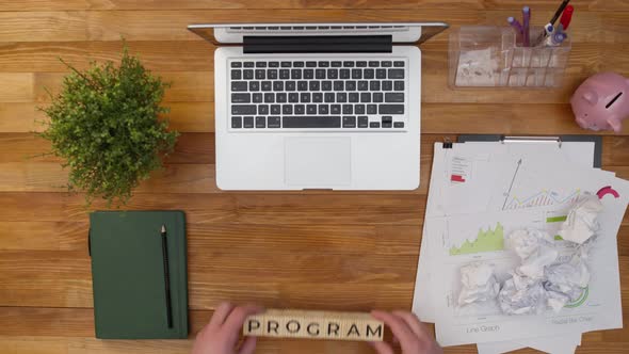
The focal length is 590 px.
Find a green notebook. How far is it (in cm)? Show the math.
Pixel: (139, 274)
Endpoints: (132, 211), (144, 338)
Span in the image = √((144 − 132)² + (338 − 211)²) = 128 px
Physical span ≈ 21.2 cm
Depth = focal length × physical span ÷ span in the image = 590 × 21.2 ÷ 128 = 97.7 cm
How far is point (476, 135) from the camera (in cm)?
95.9
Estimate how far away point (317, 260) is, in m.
0.988
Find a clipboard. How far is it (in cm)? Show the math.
Pixel: (536, 140)
Endpoints: (445, 142), (601, 146)
Span in the image = √((601 − 445)² + (146 − 142)²) = 156 px
Physical span ≈ 25.6 cm
Depth = focal length × physical span ÷ span in the image = 590 × 25.6 ÷ 156 = 96.8 cm
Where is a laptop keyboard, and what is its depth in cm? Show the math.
Pixel: (318, 95)
Endpoints: (230, 95), (405, 95)
Span in the image = 405 − 230 = 175 px
Physical span ≈ 27.3 cm
Depth = focal length × physical span ÷ span in the image = 590 × 27.3 ÷ 175 = 92.0 cm
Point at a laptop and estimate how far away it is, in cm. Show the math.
Pixel: (318, 106)
Endpoints: (215, 106), (420, 106)
Span in the image = 420 − 215 = 205 px
Physical span ≈ 32.0 cm
Depth = focal length × physical span ÷ span in the image = 590 × 32.0 ÷ 205 = 92.1 cm
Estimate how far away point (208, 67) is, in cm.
96.7
